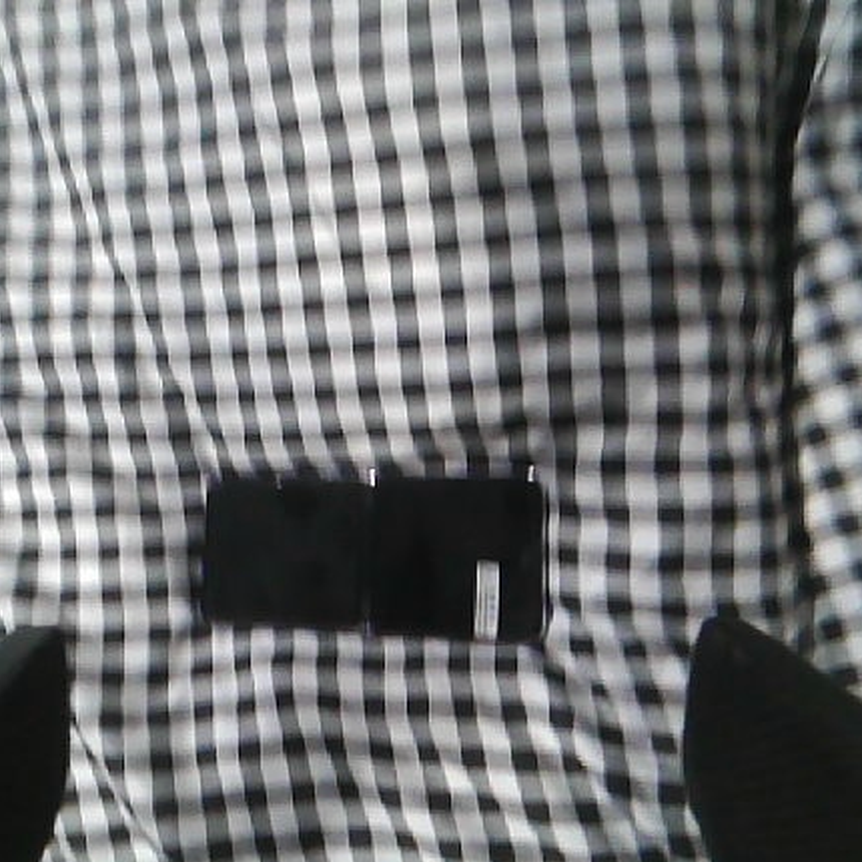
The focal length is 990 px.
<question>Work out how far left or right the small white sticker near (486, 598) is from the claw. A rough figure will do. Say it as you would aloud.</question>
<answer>Right two inches.</answer>
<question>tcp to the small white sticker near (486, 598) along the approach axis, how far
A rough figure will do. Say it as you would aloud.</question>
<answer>Eleven inches.</answer>
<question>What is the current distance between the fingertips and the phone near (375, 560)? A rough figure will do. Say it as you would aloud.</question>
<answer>Thirteen inches.</answer>
